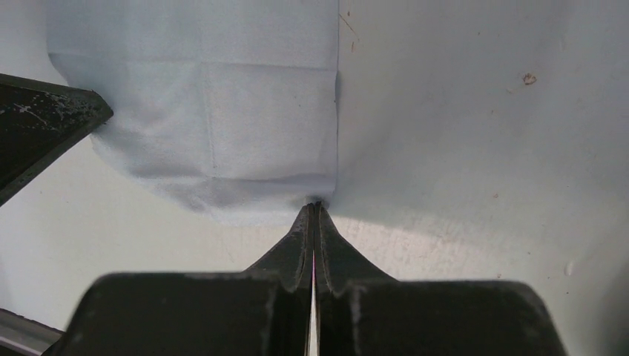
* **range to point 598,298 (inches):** 5.5
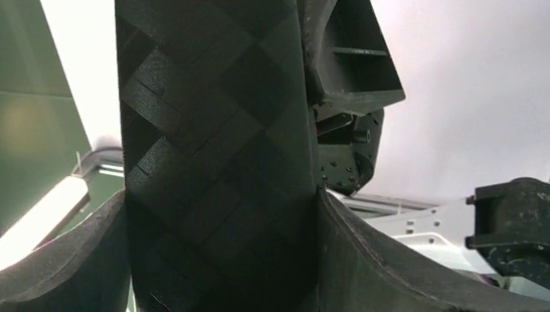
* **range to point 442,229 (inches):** 17.8
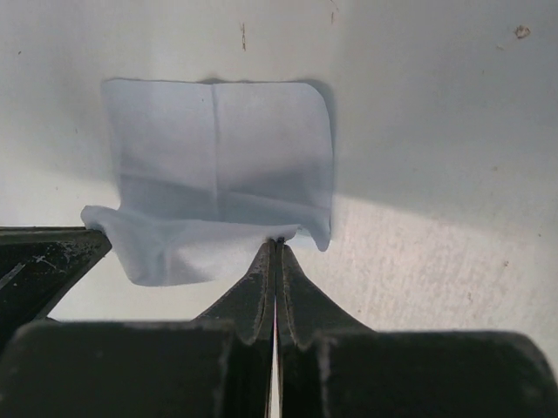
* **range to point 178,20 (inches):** 6.8
